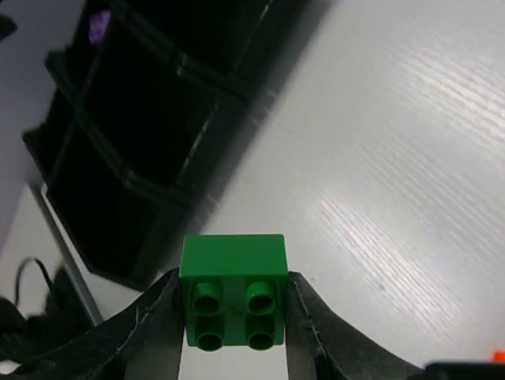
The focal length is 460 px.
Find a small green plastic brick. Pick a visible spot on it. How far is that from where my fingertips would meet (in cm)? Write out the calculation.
Where the fingertips would meet: at (234, 280), depth ≈ 14.9 cm
Small green plastic brick: at (233, 275), depth ≈ 13.5 cm
Forward = object depth - fingertip depth = 13.5 - 14.9 = -1.4 cm
Right of the fingertips ≈ 0.0 cm
Down from the fingertips ≈ -0.3 cm
Distance = sqrt(forward^2 + right^2 + down^2) = sqrt((-1.4)^2 + 0.0^2 + (-0.3)^2) = 1.4 cm
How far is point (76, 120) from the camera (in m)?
0.51
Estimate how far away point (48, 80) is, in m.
0.71
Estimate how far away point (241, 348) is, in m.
0.44
